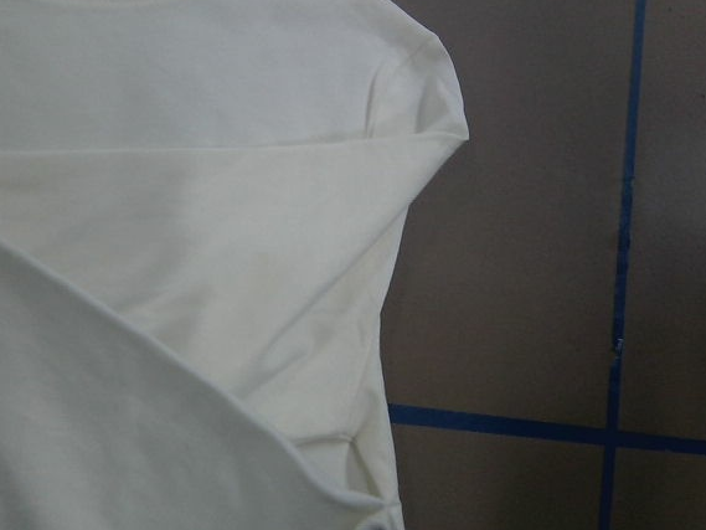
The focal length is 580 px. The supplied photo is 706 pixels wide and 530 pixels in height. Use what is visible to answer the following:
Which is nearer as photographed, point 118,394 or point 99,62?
point 118,394

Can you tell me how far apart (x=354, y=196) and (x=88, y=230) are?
0.123m

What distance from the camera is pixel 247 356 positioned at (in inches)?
10.25

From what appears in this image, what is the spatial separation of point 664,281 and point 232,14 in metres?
0.336

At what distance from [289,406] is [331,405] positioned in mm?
20

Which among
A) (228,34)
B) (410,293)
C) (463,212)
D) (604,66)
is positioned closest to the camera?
(228,34)

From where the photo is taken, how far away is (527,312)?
1.156 feet

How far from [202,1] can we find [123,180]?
100 mm

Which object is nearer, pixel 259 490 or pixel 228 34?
pixel 259 490

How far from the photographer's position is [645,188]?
0.412 meters

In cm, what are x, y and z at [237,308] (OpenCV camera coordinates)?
(-5.3, 2.0, 26.4)

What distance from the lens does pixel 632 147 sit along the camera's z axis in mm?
411

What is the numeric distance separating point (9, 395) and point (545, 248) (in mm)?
297

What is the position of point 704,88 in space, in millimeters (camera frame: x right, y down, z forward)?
(278, -140, 456)

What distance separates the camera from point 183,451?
234 mm

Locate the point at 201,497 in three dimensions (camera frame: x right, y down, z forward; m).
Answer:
(-0.062, 0.094, 0.236)

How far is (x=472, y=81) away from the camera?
353mm

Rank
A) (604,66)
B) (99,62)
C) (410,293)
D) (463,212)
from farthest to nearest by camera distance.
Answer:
(604,66)
(463,212)
(410,293)
(99,62)

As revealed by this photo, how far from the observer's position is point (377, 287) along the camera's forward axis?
29.6cm

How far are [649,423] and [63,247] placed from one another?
1.211 ft

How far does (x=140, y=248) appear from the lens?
0.833ft

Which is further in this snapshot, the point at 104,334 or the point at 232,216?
the point at 232,216

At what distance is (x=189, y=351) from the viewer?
9.94 inches
